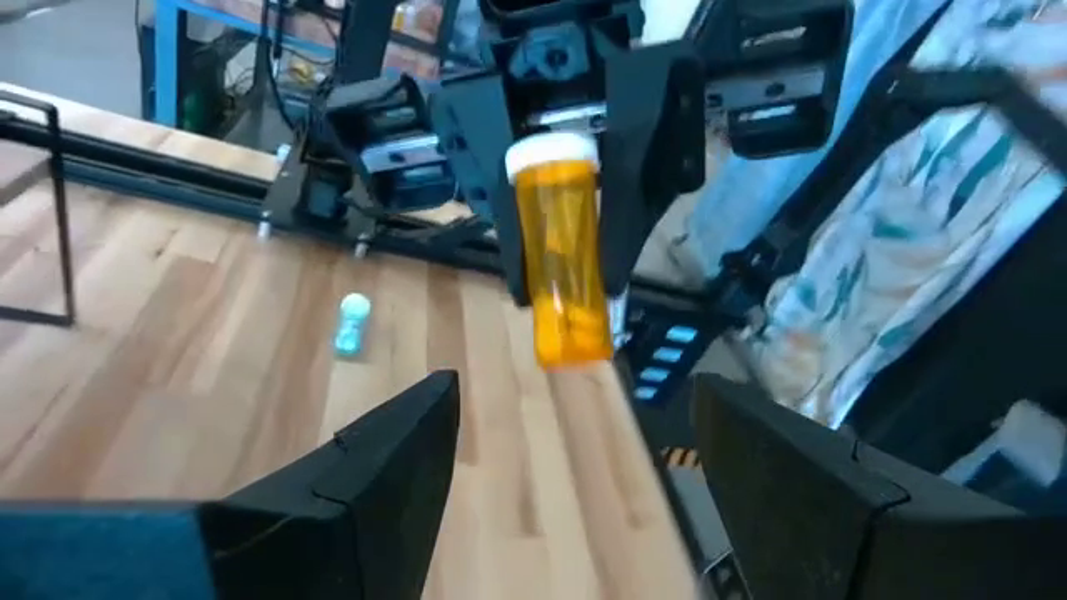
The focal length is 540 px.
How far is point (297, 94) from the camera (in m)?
2.53
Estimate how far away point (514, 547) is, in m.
0.42
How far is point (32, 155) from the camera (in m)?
0.34
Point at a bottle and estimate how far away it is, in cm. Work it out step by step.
Location: (554, 159)
Endpoints: (548, 132), (574, 364)
Size in the image = √((574 - 548)² + (364 - 132)²) = 233 px
True size ≈ 6.2 cm
Depth = focal length × true size / size in the image = 540 × 6.2 / 233 = 14.4 cm
